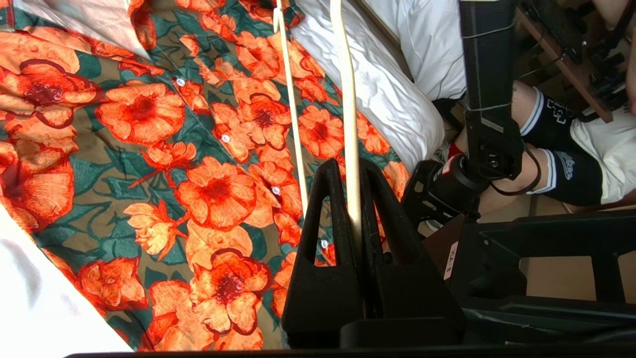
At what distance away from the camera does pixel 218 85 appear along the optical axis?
494mm

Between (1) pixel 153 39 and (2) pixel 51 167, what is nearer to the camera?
(2) pixel 51 167

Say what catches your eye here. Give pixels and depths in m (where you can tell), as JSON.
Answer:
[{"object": "wire", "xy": [348, 99]}, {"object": "shirt", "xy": [149, 149], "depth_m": 0.410}]

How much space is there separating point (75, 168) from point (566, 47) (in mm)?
1347

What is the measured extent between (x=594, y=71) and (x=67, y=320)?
154.6cm

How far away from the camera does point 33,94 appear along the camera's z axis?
1.214 ft

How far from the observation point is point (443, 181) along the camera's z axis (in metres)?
0.597

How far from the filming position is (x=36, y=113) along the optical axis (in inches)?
13.98

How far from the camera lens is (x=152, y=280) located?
354 mm

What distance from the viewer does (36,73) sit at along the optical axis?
0.380 m

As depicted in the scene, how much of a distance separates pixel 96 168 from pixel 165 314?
18.7cm

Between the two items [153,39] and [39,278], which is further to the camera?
[153,39]

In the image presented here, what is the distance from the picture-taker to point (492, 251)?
0.265 m

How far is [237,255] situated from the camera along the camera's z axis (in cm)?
40.6

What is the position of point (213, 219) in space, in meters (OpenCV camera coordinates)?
(-0.132, 0.046, 0.410)

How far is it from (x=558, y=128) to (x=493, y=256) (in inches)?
53.54

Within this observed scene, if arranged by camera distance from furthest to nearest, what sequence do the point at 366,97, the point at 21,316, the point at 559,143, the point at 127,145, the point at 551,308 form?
the point at 559,143 > the point at 366,97 > the point at 127,145 > the point at 21,316 > the point at 551,308

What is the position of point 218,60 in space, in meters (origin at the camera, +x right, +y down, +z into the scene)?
(-0.160, -0.201, 0.521)
